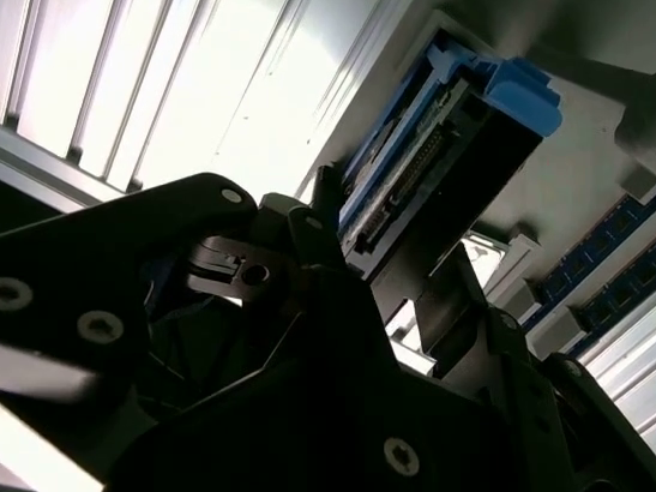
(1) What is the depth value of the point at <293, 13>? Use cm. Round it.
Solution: The point at <293, 13> sits about 24 centimeters away.
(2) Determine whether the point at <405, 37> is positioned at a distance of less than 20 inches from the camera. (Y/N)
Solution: Y
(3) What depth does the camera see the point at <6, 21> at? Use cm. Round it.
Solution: The point at <6, 21> sits about 26 centimeters away.
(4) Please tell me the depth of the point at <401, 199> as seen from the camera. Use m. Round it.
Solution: 0.12 meters or so.
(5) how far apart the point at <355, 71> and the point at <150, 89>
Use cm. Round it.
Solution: Approximately 12 centimeters.
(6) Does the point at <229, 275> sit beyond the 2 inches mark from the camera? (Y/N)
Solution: Y
